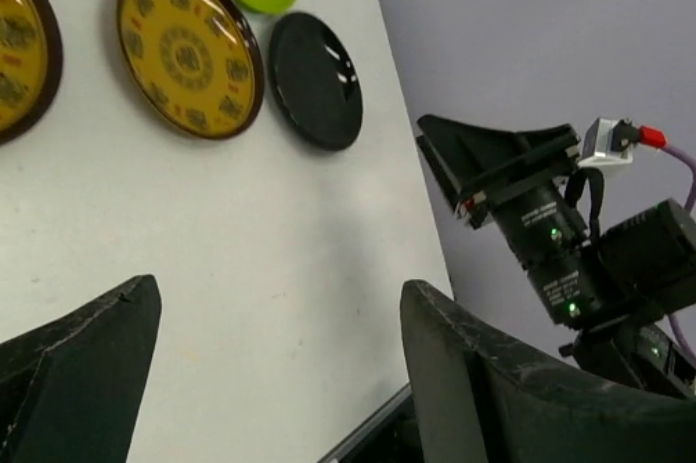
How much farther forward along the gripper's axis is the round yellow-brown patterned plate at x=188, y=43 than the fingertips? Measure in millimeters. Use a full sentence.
To be level with the round yellow-brown patterned plate at x=188, y=43, the gripper must still advance 324mm.
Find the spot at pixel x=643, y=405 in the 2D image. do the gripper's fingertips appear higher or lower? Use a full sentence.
In the 2D image, the gripper's fingertips appear higher than the spot at pixel x=643, y=405.
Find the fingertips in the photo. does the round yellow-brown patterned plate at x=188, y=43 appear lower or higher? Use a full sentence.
In the photo, the round yellow-brown patterned plate at x=188, y=43 appears higher than the fingertips.
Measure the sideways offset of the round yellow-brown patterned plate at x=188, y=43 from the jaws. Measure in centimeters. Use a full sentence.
In the left-right direction, the round yellow-brown patterned plate at x=188, y=43 is displaced from the claw by 8.7cm left.
